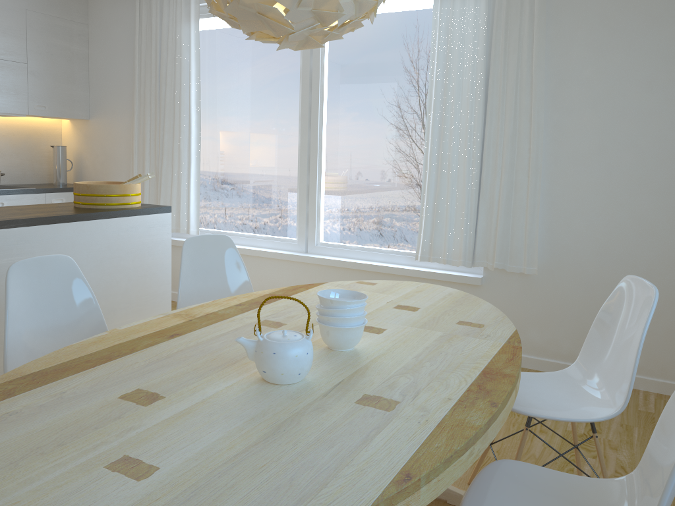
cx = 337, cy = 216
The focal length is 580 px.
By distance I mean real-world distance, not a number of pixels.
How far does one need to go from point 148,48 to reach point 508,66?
299cm

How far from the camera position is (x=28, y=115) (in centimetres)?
495

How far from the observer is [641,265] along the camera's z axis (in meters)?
3.32

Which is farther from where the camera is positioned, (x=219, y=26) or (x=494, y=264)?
(x=219, y=26)

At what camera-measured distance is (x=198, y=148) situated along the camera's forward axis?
4.75 m

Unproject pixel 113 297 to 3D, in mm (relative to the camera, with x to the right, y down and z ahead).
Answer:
(-1247, 453, 3252)

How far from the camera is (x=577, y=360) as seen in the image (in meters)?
2.26

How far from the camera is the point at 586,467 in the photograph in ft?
8.16

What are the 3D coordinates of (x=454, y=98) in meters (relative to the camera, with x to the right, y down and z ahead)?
(0.73, -0.74, 3.65)

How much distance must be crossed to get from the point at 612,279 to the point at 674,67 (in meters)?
1.22

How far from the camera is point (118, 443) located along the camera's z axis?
3.68 feet

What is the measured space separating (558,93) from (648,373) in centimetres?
170

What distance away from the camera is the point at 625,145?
3.31 m

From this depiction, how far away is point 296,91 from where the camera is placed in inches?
174

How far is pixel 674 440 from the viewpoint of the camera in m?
1.30

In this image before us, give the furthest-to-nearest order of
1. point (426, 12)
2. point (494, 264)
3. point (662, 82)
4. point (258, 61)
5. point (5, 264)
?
point (258, 61) > point (426, 12) > point (494, 264) > point (662, 82) > point (5, 264)

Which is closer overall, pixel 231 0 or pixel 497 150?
pixel 231 0

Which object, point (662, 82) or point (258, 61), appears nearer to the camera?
point (662, 82)

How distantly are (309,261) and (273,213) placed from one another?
0.54 meters

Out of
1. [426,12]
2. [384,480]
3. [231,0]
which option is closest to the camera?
[384,480]

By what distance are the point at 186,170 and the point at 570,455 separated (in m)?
3.48

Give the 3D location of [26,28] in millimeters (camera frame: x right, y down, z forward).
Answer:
(-2545, -1533, 4767)

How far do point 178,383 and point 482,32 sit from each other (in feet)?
9.55
